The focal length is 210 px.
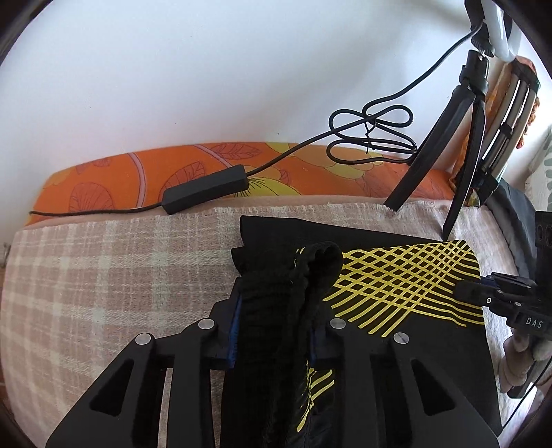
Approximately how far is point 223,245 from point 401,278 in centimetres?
15.7

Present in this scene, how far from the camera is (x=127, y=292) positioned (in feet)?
0.42

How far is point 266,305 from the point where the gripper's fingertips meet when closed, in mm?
36

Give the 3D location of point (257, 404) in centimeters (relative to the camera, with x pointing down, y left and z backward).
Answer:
(8.5, 0.7, -7.7)

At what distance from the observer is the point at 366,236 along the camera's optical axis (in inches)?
6.99

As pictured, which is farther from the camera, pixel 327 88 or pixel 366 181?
pixel 366 181

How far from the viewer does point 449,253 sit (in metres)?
0.18

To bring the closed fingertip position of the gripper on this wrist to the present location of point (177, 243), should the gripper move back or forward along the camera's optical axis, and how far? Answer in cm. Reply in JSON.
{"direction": "forward", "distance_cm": 2.7}

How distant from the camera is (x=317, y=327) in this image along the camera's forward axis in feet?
0.25

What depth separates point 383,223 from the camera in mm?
198

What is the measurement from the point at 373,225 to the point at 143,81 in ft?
0.91

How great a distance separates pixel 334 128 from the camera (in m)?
0.24

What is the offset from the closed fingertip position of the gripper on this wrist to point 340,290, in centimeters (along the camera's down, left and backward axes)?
(1.1, -5.2, -1.8)

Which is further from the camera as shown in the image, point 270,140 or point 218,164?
point 270,140

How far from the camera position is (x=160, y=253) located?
5.93 inches

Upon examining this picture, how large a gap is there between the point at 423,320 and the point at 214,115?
0.964 feet

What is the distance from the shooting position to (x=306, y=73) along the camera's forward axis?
17.4 cm

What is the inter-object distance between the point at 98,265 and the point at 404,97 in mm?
381

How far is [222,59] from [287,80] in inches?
2.79

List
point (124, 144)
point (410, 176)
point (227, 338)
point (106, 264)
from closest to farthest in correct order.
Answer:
point (227, 338) < point (106, 264) < point (410, 176) < point (124, 144)

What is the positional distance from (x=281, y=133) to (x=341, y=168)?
0.286 feet

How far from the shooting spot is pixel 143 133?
19.8cm

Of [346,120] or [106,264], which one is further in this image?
[346,120]

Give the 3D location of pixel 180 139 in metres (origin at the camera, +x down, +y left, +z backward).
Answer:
(-0.109, 0.110, -0.220)

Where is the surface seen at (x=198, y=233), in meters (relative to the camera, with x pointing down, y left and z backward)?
(0.003, 0.059, -0.163)

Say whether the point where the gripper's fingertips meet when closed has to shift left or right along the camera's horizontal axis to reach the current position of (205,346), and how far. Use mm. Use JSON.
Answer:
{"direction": "left", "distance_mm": 24}

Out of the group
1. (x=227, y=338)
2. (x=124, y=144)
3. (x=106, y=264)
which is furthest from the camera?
(x=124, y=144)
